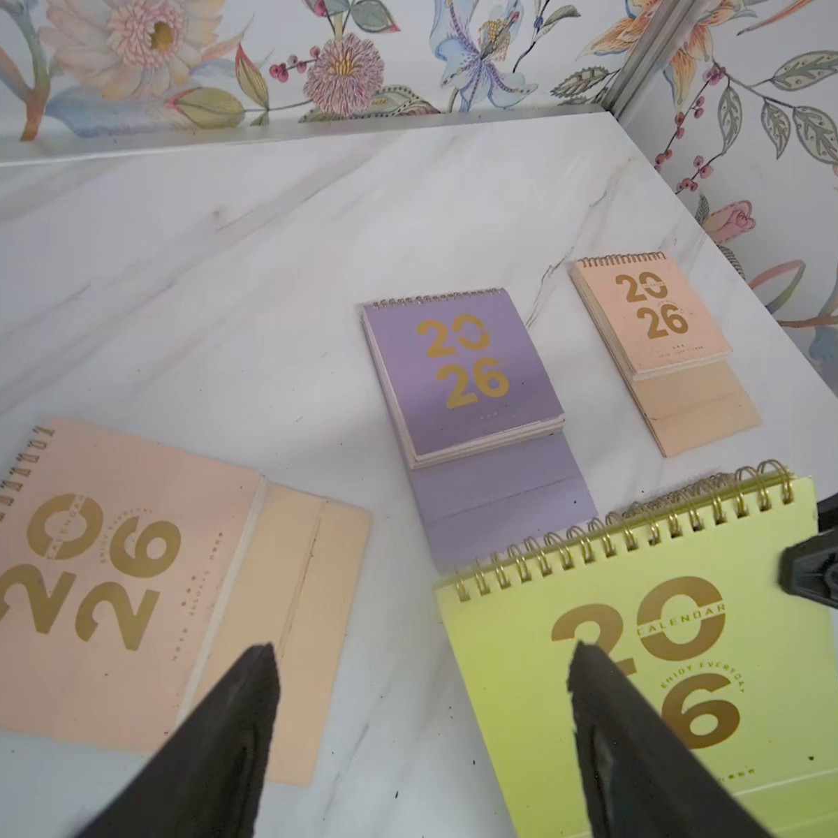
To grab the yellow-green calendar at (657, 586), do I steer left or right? right
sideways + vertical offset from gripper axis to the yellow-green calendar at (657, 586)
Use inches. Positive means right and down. [3.5, 1.9]
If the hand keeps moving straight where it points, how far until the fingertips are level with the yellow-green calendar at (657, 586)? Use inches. 2.7
